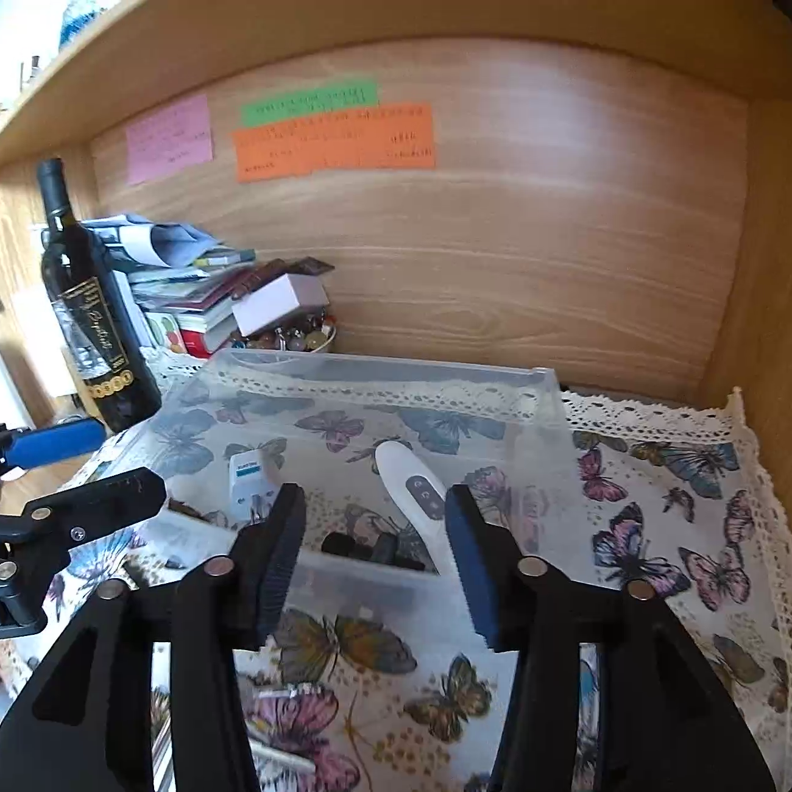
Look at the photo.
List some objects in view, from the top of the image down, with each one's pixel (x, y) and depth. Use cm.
- green sticky note: [353, 92]; 25.4 cm
- orange sticky note: [393, 135]; 27.3 cm
- pink sticky note: [164, 142]; 31.4 cm
- small white box: [287, 295]; 32.4 cm
- stack of books: [188, 309]; 31.2 cm
- bowl of beads: [315, 332]; 35.4 cm
- white thermometer: [412, 486]; 23.4 cm
- clear plastic box: [418, 700]; 14.3 cm

